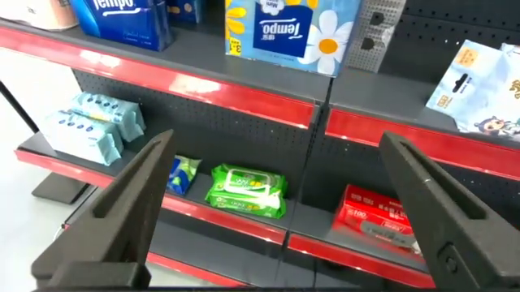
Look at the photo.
Q: How long does the green wipes pack at column 248, row 190 measure from end to end? Measure in mm. No need to be exact. Answer in JSON.
A: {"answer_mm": 172}
Q: Edge to edge, how wide is the green wipes pack at column 248, row 190? Measure in mm. No need to be exact. Answer in JSON.
A: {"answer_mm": 108}
